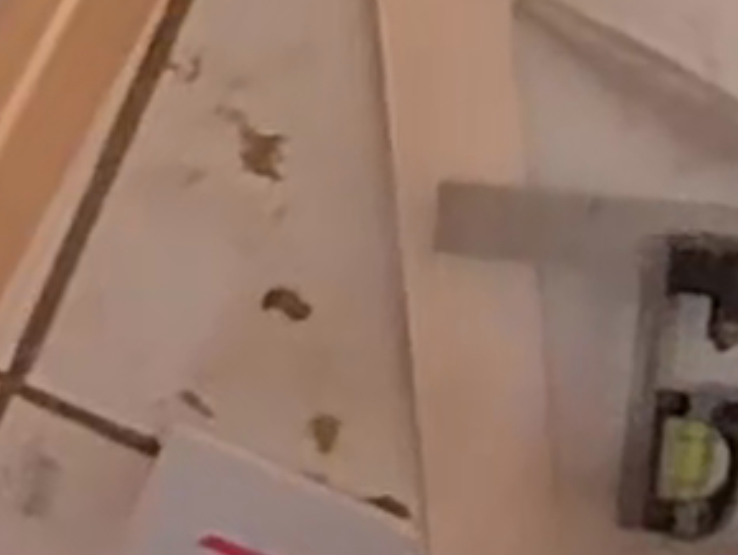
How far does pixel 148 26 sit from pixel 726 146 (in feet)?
0.665

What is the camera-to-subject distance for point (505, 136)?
2.191 ft

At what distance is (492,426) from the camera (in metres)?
0.683

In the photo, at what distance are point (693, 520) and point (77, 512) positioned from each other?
0.212 m

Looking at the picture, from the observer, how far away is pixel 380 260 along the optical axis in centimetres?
67.1

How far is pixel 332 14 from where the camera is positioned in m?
0.664

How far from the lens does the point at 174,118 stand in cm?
66.8

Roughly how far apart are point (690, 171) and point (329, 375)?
0.471 ft

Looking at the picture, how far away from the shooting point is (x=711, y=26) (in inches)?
26.63

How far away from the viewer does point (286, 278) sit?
67.2cm

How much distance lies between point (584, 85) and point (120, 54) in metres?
0.161

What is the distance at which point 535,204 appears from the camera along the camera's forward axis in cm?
66.8

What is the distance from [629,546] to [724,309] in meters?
0.090

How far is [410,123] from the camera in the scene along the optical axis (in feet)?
2.186

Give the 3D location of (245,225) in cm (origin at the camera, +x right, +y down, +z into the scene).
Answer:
(-4.3, -1.8, 67.0)

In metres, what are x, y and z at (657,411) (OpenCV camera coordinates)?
(0.098, 0.045, 0.658)

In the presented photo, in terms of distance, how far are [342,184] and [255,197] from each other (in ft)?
0.100

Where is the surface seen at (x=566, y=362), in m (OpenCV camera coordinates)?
(0.069, 0.030, 0.681)
